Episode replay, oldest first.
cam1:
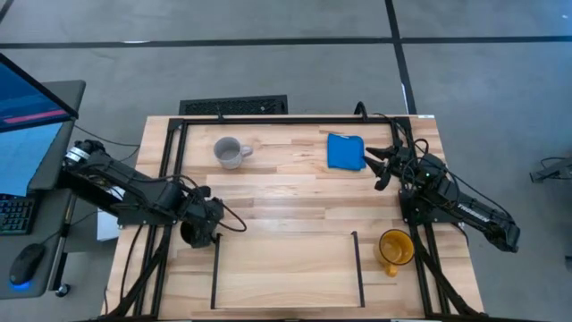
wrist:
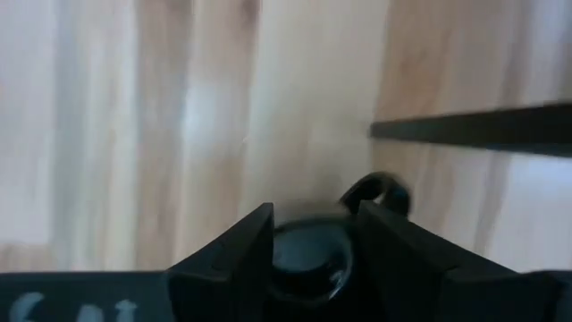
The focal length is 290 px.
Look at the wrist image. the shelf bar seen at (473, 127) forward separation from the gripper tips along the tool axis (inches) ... 0.4
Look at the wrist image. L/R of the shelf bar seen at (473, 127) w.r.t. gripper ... right
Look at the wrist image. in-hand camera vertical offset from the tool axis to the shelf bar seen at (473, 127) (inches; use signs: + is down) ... -1.2
